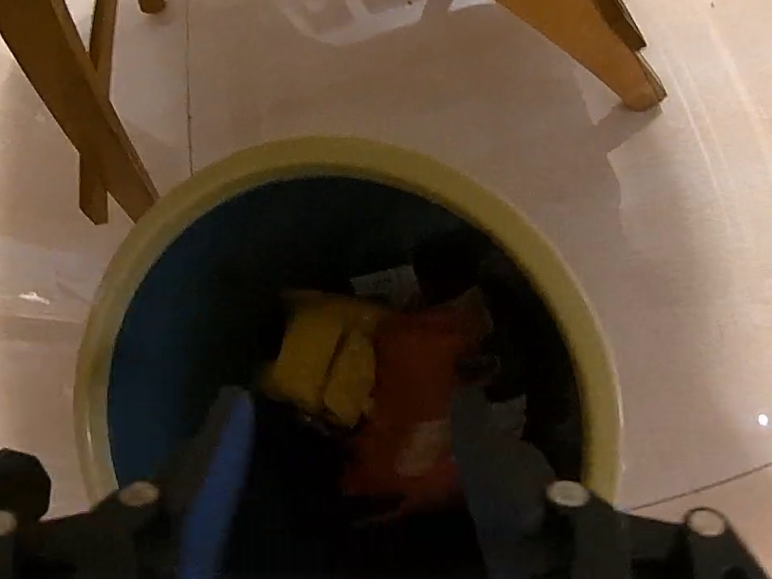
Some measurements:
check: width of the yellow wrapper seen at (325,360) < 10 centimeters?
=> yes
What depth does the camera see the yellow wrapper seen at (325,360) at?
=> 29.1 centimeters
